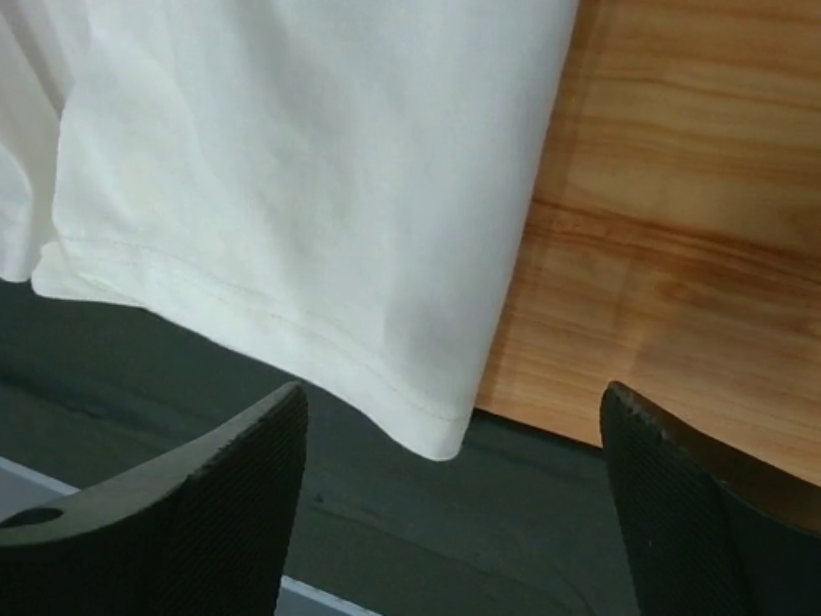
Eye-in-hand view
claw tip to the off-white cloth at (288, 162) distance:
7.2 centimetres
